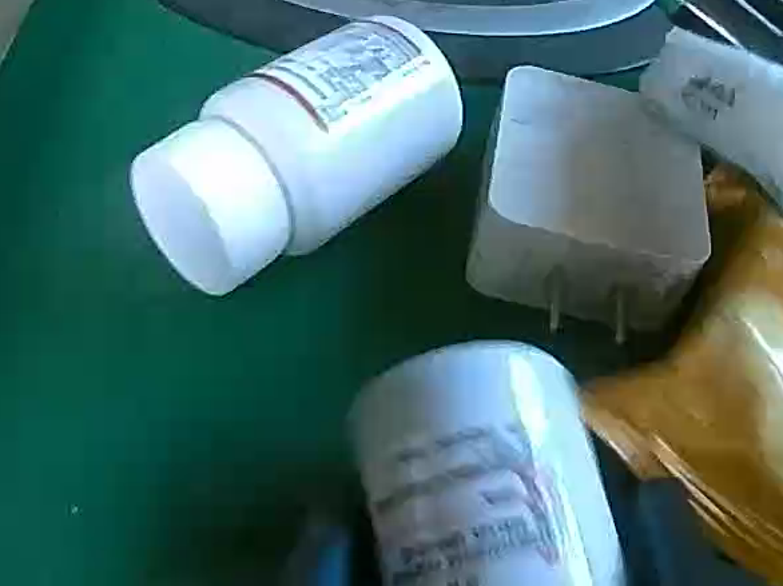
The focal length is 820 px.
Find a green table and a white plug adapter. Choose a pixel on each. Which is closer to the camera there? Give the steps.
Green table: pixel (23, 437), depth ~ 12.7 cm
White plug adapter: pixel (591, 196), depth ~ 15.6 cm
Depths: 12.7 < 15.6
Closer to the camera: green table
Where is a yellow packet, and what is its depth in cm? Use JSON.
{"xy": [771, 437], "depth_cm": 12.6}
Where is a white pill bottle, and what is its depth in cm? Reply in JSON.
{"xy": [504, 543], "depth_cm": 10.1}
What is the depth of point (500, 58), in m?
0.220
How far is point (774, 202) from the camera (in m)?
0.138
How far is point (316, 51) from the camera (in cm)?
15.6
